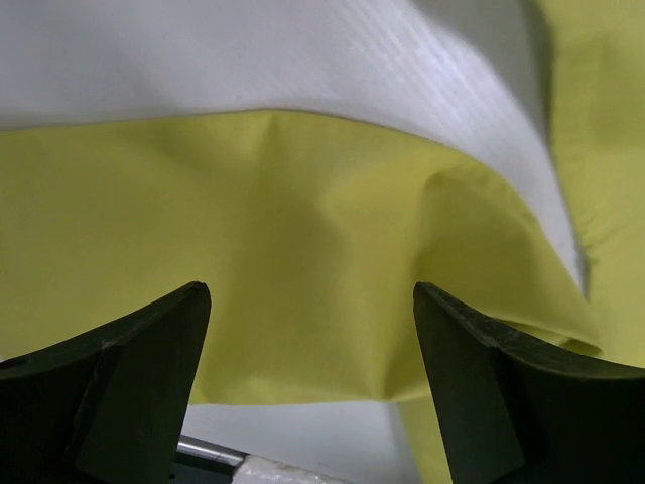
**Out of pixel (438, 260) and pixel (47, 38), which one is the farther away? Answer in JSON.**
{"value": "pixel (438, 260)"}

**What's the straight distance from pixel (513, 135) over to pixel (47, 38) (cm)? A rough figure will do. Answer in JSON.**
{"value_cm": 21}

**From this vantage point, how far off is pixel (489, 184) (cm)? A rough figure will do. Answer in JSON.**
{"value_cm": 21}

